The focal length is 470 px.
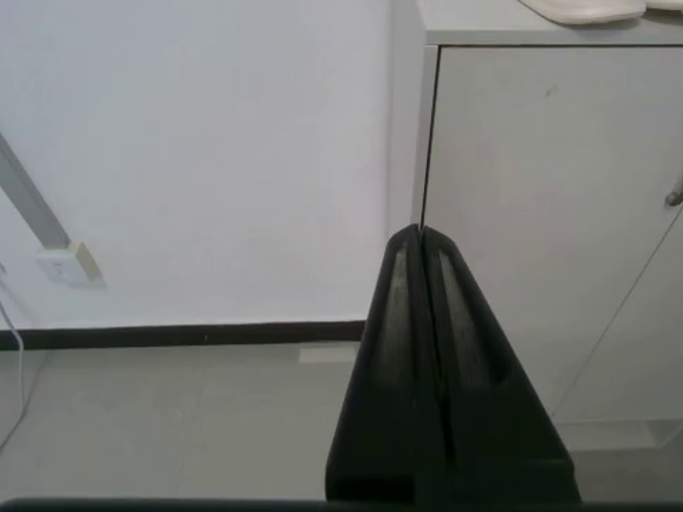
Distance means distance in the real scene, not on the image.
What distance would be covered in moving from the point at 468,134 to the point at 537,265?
0.160 metres

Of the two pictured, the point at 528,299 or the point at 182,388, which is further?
the point at 182,388

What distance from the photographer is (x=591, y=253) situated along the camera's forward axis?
0.398 m

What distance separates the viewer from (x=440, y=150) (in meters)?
0.323

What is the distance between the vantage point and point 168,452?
0.781m

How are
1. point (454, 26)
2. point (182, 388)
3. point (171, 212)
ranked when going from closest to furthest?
point (454, 26), point (171, 212), point (182, 388)

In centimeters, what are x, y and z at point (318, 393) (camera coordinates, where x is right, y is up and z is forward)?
(-4.0, -24.7, 83.6)

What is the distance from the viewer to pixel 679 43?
0.272 metres

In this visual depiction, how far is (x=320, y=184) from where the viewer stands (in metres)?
0.653

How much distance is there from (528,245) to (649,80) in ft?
0.502

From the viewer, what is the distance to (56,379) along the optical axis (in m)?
0.875

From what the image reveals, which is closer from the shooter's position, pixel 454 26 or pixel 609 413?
pixel 454 26

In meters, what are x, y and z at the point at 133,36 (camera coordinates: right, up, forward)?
(-0.226, 0.240, 0.529)

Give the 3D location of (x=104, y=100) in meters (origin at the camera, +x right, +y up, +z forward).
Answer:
(-0.280, 0.185, 0.579)

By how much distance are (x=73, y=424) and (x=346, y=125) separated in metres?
0.684

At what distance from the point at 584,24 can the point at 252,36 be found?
367 mm

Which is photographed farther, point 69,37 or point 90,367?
point 90,367

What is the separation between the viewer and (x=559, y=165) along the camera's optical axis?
1.090 feet

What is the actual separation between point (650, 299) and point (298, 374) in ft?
1.962

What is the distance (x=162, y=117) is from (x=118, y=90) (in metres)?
0.054

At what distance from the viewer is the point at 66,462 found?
0.779 m

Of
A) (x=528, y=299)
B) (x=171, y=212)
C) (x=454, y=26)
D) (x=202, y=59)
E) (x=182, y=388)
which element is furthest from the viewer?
(x=182, y=388)

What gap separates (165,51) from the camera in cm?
53.9
